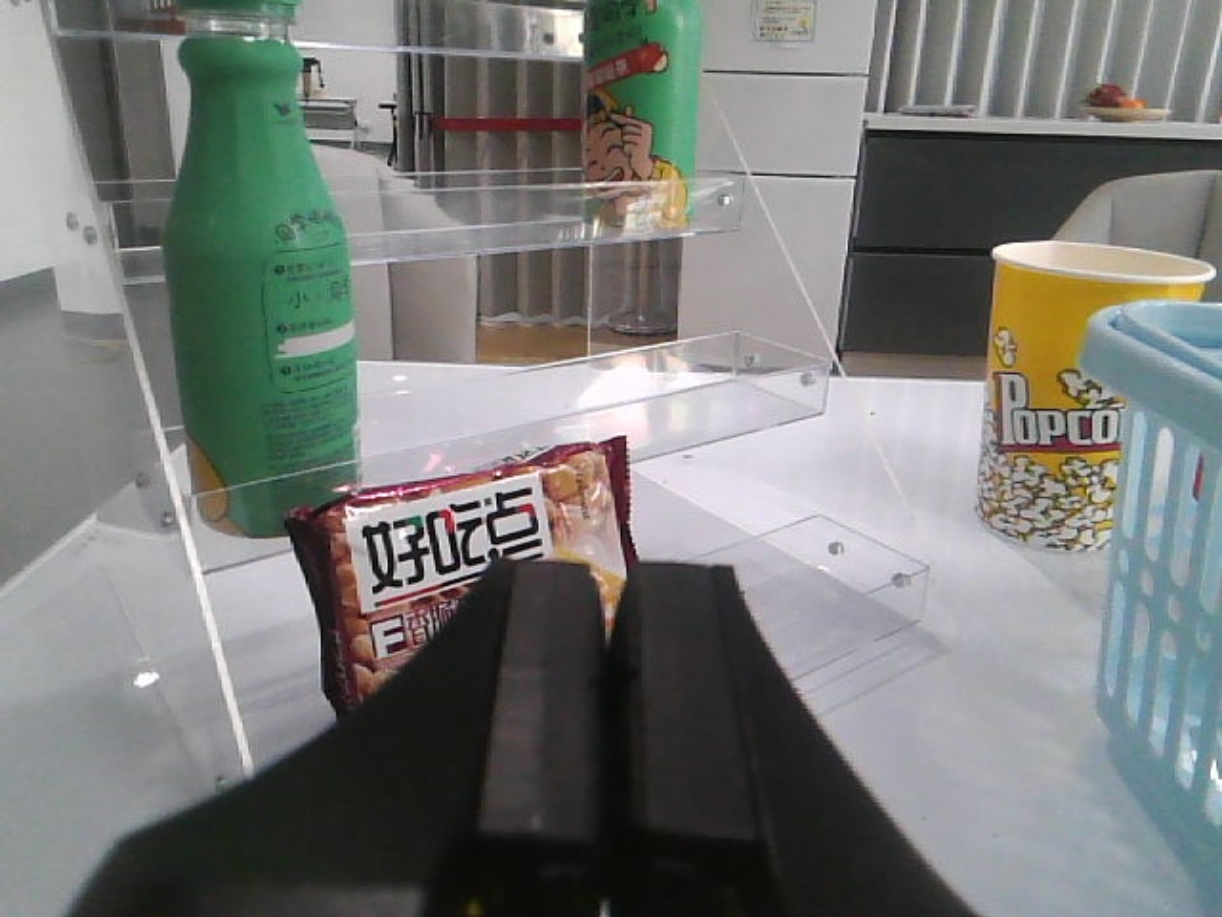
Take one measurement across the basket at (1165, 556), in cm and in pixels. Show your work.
Physical size ~ 20.5 cm
Edge pixels: (1151, 300), (1151, 812)
Apparent size = 812 - 300 = 512 px
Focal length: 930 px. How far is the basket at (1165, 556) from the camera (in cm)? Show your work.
Depth = focal length * physical size / apparent size = 930 * 20.5 / 512 = 37.2 cm
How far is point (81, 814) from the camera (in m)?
0.362
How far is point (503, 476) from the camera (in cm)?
36.5
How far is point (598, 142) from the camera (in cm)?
51.4
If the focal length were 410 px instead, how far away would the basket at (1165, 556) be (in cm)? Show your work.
Depth = focal length * physical size / apparent size = 410 * 20.5 / 512 = 16.4 cm
